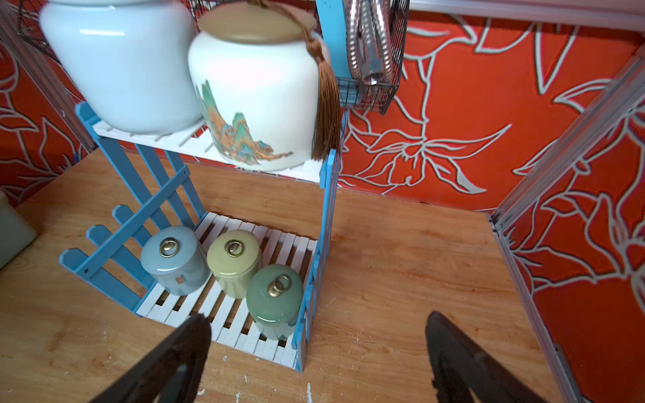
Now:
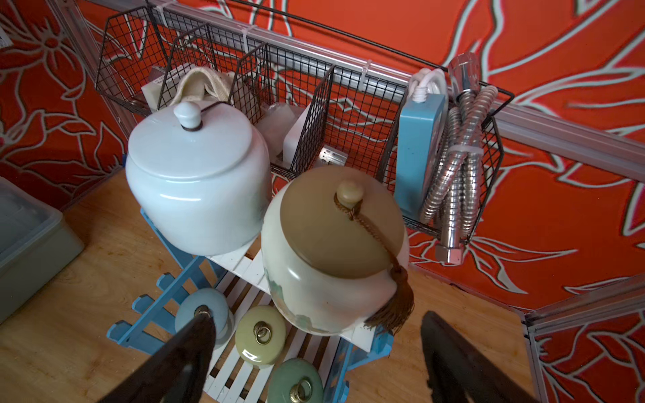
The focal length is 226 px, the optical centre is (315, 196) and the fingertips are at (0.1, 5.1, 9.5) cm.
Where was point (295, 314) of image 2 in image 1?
[231, 124]
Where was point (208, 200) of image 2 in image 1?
[131, 38]
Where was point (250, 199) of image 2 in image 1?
[177, 50]
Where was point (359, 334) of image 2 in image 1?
[309, 168]
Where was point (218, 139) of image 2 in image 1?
out of view
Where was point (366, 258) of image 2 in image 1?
[282, 32]
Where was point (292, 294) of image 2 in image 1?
[222, 89]
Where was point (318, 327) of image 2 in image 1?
[257, 138]
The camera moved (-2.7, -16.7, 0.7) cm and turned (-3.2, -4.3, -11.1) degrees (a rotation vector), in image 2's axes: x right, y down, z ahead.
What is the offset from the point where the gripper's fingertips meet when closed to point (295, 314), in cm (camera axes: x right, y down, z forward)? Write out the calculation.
Match in image 1: (231, 124)
Lens distortion: small
With the camera's turn undone = (231, 124) rotated by (3.2, 4.3, 11.1) degrees = (265, 98)
Disparity in y = 98 − 314 = -216 px
Pixels from centre = 98 − 196 = -98 px
Depth = (focal length × move down − pixels from centre × move ahead) / disparity = (226 × (-16.7) − (-98) × 0.7) / (-216) = (-3774.2 − (-68.6)) / (-216) = -3705.6 / (-216) = 17.2 cm
Right of the camera ≈ -1.5 cm
Down from the camera ≈ 8.4 cm
Offset = (right, down, depth) − fingertips = (-1.5, 8.4, 17.2) − (0.1, 5.1, 9.5) = (-1.6, 3.3, 7.7) cm
If I closed now, would that point be between the fingertips? no
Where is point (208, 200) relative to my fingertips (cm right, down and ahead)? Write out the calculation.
Match in image 1: (131, 38)
Lens distortion: small
With the camera's turn undone = (131, 38) rotated by (3.2, 4.3, 11.1) degrees = (184, -4)
Disparity in y = -4 − 200 = -204 px
Pixels from centre = -4 − 196 = -200 px
Depth = (focal length × move down − pixels from centre × move ahead) / disparity = (226 × (-16.7) − (-200) × 0.7) / (-204) = (-3774.2 − (-140)) / (-204) = -3634.2 / (-204) = 17.8 cm
Right of the camera = (x − centre x) × depth / focal length = (208 − 315) × 17.8 / 226 = -8.4 cm
Down from the camera = (y − centre y) × depth / focal length = (200 − 196) × 17.8 / 226 = 0.3 cm
Offset = (right, down, depth) − fingertips = (-8.4, 0.3, 17.8) − (0.1, 5.1, 9.5) = (-8.5, -4.8, 8.3) cm
If I closed now, would that point be between the fingertips? no
